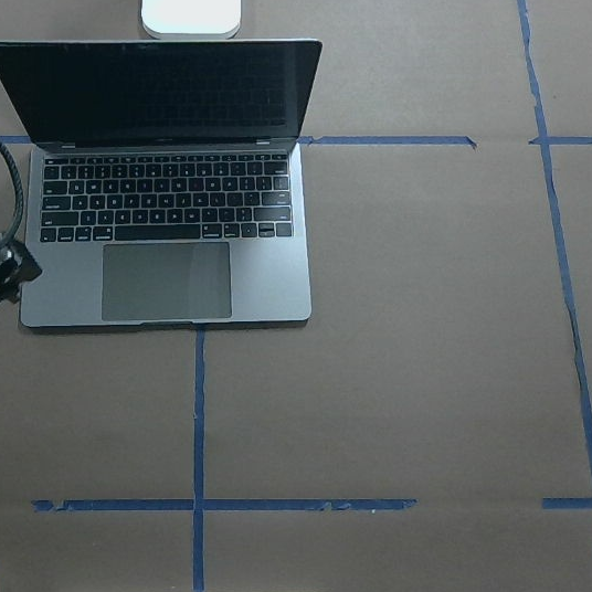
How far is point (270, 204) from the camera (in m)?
0.86
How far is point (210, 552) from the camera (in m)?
0.74
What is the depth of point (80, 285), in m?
0.83
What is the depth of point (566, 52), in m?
0.94
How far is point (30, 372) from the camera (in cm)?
80.1
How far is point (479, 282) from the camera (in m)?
0.84
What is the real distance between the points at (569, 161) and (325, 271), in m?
0.32
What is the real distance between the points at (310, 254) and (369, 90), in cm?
22.4
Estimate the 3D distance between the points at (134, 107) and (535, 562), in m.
0.63
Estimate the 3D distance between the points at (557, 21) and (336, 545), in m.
0.68
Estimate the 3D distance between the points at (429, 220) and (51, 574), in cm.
53.5
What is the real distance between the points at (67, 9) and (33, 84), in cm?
12.1
